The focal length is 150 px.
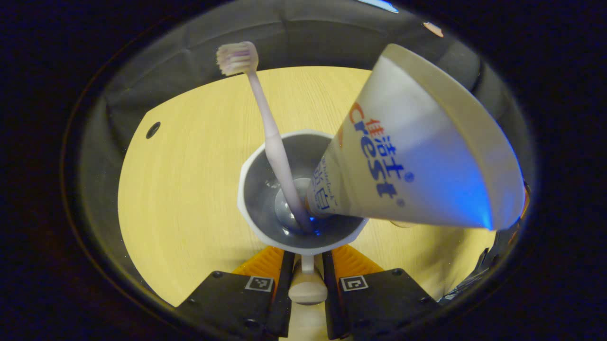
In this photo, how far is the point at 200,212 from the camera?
153mm

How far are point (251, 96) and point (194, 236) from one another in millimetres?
257

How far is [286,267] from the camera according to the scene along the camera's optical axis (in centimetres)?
8.7

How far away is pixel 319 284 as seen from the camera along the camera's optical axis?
0.063m

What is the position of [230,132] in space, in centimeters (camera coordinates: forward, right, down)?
(19.1, -10.5, -6.8)

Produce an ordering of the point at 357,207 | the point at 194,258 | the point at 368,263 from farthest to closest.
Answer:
the point at 194,258 > the point at 368,263 > the point at 357,207

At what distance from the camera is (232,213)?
0.155 meters

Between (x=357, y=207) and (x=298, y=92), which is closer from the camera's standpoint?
(x=357, y=207)

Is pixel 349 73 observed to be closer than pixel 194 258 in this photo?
No

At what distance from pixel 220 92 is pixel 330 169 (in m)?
0.298

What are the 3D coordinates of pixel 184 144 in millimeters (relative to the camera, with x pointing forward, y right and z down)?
(186, -194, -56)

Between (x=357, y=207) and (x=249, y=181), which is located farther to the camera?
(x=249, y=181)

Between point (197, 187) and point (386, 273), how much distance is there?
0.221 meters

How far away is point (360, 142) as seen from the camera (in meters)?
0.045

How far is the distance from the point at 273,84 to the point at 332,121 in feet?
0.471

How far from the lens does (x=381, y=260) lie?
0.136 meters

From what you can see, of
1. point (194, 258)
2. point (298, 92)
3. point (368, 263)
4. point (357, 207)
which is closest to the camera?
point (357, 207)

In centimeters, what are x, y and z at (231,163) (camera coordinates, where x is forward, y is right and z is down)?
(17.6, -9.2, -1.6)

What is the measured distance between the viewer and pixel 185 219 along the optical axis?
14.8cm

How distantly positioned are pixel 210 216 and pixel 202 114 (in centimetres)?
19.7

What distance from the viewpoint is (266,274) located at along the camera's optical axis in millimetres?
76

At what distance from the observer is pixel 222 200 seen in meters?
0.159

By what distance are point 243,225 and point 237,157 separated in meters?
0.095
